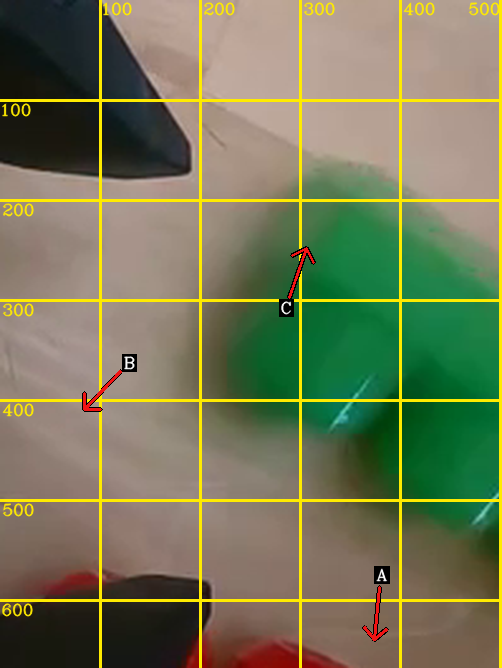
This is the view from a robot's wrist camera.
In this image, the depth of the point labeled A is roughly 157 mm.
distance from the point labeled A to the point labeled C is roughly 77 mm
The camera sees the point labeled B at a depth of 141 mm.
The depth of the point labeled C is 133 mm.
